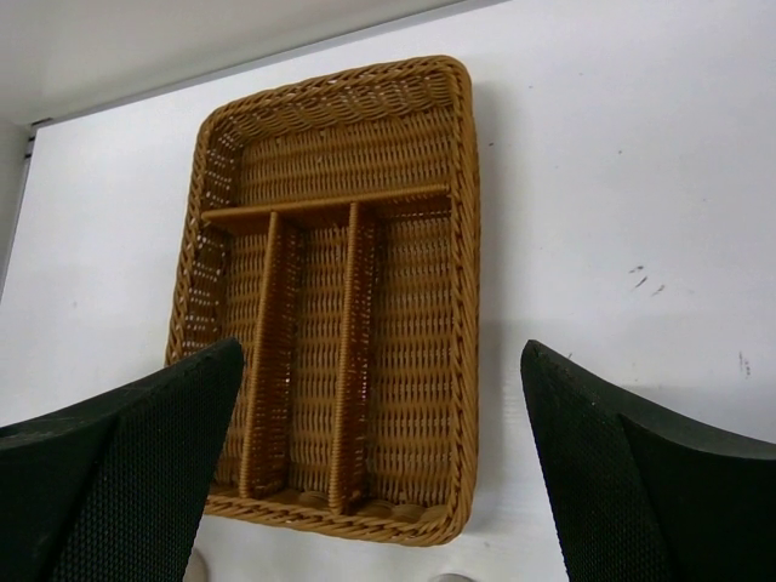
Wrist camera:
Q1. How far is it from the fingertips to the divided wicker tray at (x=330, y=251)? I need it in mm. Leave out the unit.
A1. 335

